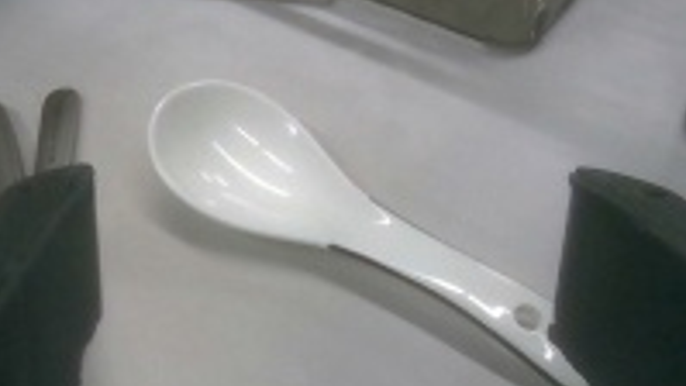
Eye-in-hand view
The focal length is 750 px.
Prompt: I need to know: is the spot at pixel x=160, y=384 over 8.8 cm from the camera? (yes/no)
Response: yes

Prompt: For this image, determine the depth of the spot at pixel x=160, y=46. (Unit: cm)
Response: roughly 26.9 cm

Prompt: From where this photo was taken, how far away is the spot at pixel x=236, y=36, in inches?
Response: roughly 10.6 in

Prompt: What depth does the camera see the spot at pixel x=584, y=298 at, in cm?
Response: roughly 10.1 cm

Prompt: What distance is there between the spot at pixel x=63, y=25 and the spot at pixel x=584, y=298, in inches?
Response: roughly 9.5 in

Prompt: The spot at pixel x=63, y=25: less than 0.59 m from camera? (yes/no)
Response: yes

